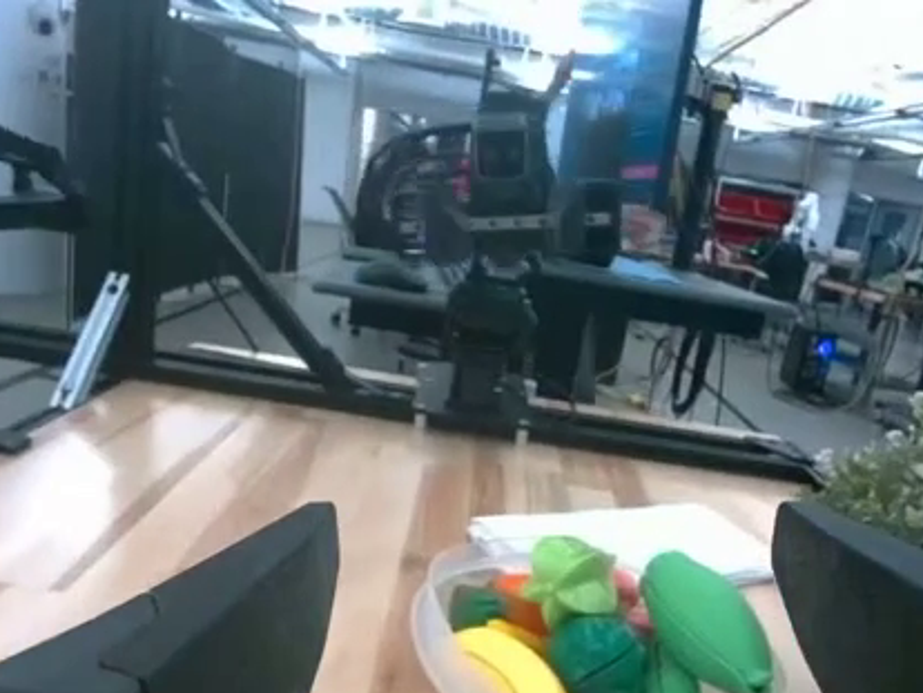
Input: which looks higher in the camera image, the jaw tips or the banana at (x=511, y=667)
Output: The jaw tips.
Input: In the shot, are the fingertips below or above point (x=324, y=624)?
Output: Above.
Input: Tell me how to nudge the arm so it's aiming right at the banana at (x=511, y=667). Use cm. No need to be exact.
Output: 0 cm left / 18 cm down.
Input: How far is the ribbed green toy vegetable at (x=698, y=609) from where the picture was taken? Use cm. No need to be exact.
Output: Around 36 cm.
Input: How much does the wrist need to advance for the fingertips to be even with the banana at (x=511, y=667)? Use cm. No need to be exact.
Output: Around 18 cm.
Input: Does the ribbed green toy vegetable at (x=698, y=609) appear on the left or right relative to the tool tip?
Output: Right.
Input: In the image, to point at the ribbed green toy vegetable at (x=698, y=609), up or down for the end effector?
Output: Down.
